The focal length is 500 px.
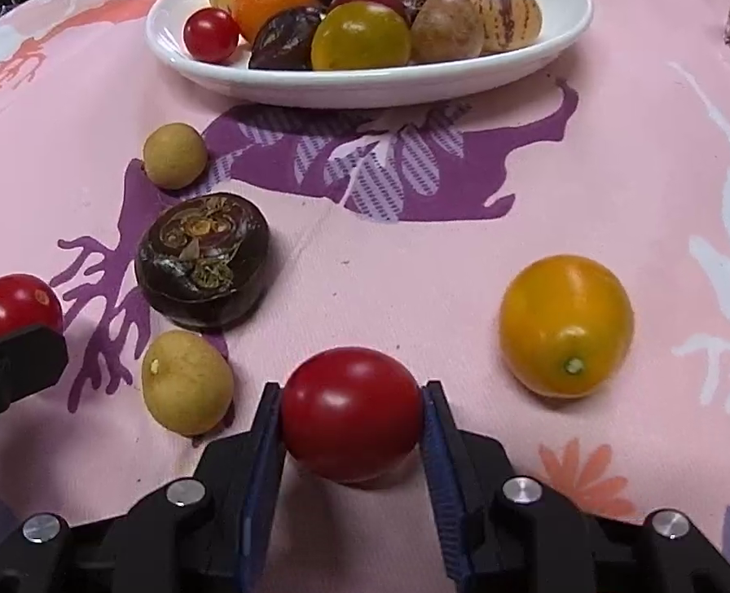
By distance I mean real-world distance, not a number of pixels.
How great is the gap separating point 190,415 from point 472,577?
8.1 cm

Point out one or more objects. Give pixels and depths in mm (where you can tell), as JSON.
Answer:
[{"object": "dark brown fruit", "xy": [201, 261], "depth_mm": 139}, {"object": "yellow-orange tomato", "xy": [564, 326], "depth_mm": 113}, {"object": "white oval plate", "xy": [557, 37]}]

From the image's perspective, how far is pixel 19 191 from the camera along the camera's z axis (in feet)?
0.664

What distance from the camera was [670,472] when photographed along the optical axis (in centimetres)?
11.7

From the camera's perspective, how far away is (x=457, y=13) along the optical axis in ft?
0.623

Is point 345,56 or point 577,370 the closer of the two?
point 577,370

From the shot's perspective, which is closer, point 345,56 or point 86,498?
point 86,498

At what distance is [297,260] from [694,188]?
0.543ft

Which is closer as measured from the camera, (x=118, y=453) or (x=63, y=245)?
(x=118, y=453)

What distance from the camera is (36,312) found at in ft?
0.390

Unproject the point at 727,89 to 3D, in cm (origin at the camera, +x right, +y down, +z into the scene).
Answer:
(21.4, -11.8, 21.9)

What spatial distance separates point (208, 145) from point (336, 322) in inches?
4.24

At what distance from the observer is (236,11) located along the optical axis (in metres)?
0.230

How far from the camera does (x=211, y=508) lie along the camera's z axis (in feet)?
0.252

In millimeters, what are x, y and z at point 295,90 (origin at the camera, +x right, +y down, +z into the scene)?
(-27, -79, 181)

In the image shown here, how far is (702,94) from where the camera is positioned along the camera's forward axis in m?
0.215

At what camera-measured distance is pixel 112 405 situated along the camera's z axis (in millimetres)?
140

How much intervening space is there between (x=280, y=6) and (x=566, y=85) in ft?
0.495
